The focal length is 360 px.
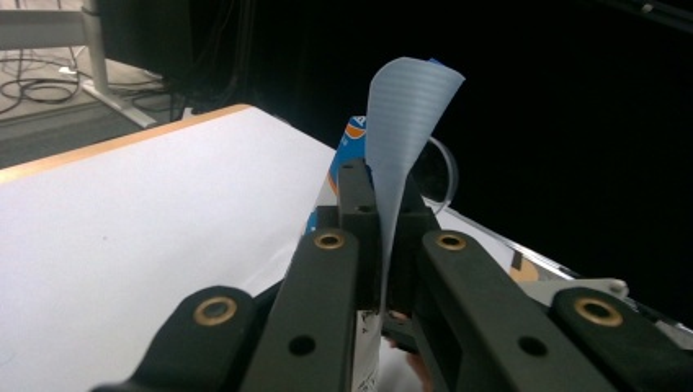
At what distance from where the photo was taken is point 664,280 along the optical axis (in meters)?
1.20

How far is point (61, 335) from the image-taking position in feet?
0.88

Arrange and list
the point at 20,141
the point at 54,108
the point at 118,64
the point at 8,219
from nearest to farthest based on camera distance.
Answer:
the point at 8,219
the point at 20,141
the point at 54,108
the point at 118,64

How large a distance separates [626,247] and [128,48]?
90.30 inches

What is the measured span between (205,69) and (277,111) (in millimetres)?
467

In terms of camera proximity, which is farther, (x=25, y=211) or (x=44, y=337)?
(x=25, y=211)

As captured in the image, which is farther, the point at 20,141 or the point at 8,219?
the point at 20,141

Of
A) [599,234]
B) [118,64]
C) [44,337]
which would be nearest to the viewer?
[44,337]

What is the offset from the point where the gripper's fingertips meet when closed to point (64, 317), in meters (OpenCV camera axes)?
(-0.228, 0.101, 0.171)

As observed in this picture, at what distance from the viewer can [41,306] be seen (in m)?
0.28

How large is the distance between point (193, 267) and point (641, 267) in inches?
57.84

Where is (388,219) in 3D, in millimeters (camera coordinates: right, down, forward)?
(10, 6, 87)

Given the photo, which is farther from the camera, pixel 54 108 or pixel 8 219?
pixel 54 108

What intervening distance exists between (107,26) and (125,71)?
430mm

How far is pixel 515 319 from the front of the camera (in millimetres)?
56

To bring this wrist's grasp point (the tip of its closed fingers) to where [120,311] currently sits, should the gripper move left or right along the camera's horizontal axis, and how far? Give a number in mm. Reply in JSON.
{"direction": "left", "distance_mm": 194}

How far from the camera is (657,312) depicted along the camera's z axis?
128.0cm

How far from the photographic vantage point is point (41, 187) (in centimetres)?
37.5

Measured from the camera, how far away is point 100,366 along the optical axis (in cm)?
25.9

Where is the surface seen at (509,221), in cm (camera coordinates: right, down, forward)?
(62.5, 9.6, 136.1)

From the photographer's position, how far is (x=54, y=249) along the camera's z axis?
323 mm

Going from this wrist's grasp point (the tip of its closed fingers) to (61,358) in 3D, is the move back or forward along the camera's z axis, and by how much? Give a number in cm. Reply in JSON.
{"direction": "forward", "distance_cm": 14.9}

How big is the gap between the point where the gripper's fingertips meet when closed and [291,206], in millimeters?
362

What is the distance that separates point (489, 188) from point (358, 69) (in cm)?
66.3

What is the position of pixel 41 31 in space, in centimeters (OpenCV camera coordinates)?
(-124.8, -67.4, 144.3)

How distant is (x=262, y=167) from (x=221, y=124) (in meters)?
0.13

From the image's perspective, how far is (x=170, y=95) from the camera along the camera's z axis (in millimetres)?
1951
